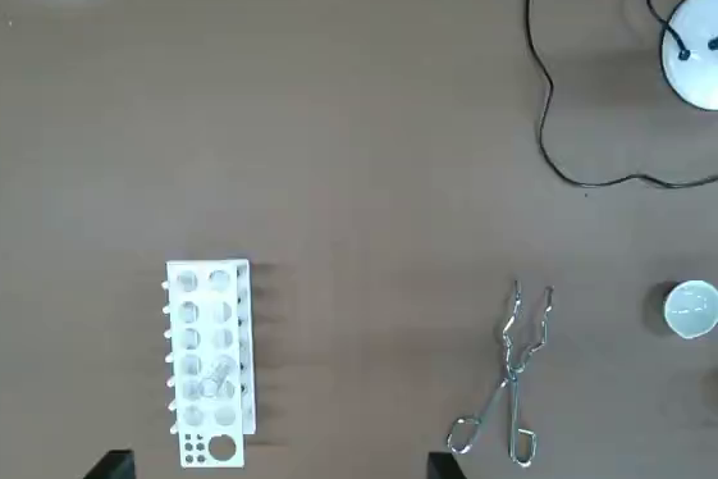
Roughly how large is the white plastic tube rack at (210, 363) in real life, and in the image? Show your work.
Physical size ≈ 22.4 cm
Opposite edges: (205, 261), (214, 467)
Size in the image = √((214 − 205)² + (467 − 261)²) = 206 px
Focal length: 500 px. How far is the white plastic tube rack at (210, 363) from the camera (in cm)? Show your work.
Depth = focal length × physical size / size in the image = 500 × 22.4 / 206 = 54.4 cm
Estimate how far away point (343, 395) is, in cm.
62.5
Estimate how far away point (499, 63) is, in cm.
57.1
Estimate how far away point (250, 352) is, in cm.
61.2
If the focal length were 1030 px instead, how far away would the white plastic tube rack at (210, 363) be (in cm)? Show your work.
Depth = focal length × physical size / size in the image = 1030 × 22.4 / 206 = 112.0 cm
